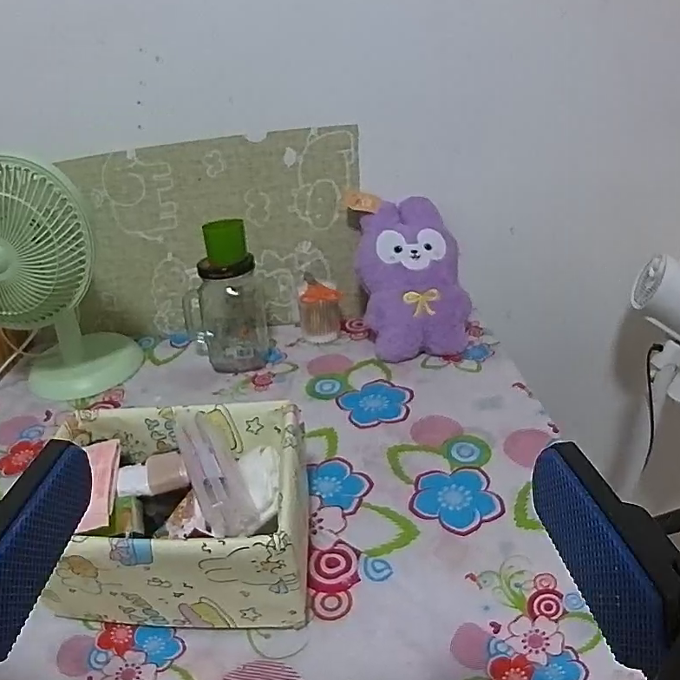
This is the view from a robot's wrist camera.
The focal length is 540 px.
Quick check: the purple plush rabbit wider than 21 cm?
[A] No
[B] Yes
[A]
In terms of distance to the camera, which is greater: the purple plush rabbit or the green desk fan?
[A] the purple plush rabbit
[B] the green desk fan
[A]
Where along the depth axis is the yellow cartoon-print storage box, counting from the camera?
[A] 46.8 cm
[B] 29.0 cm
[B]
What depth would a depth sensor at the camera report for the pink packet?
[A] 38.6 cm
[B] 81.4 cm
[A]
